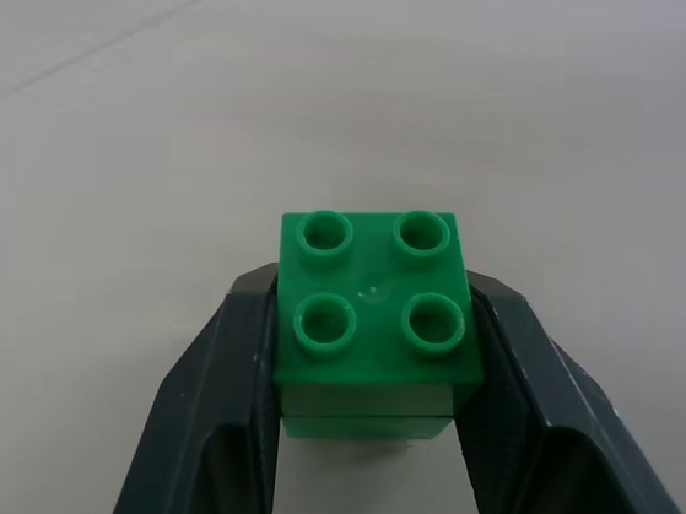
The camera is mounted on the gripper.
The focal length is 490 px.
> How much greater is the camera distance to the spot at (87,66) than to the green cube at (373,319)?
11 centimeters
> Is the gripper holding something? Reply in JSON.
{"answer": "yes"}
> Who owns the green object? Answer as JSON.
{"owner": "can't tell from the photo"}
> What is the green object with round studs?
It is a toy building block.
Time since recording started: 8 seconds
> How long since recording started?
Recording started 8 seconds ago.
